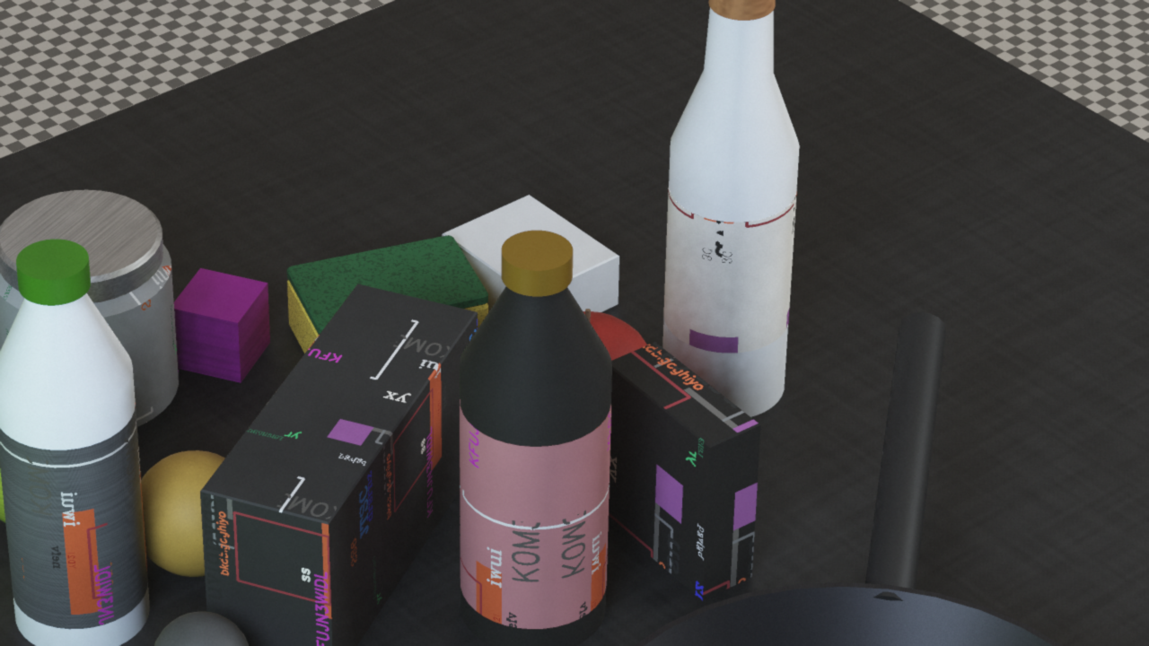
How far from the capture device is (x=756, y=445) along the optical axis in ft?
5.100

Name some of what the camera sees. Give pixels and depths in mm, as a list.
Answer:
- box (339, 475): 1513 mm
- cube (222, 325): 1698 mm

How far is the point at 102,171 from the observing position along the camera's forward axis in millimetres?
1865

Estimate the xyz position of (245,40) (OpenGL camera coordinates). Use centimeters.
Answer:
(-31.9, 27.4, -342.0)

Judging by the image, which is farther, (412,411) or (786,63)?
(786,63)

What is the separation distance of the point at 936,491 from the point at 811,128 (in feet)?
1.042

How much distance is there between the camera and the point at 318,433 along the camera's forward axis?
60.49 inches

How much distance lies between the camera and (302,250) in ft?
5.931

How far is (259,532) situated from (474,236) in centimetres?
30.5

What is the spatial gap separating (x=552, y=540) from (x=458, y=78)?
1.600ft

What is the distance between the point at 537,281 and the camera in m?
1.460

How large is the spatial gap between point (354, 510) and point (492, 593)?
0.075 metres

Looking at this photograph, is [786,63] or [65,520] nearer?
[65,520]

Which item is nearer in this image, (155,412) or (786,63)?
(155,412)

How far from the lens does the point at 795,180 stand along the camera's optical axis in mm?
1642

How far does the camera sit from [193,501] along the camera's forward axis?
5.117 ft

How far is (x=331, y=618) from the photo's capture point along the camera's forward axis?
1.517 m

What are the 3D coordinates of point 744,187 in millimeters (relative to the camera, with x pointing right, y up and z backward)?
(78, 62, -1619)
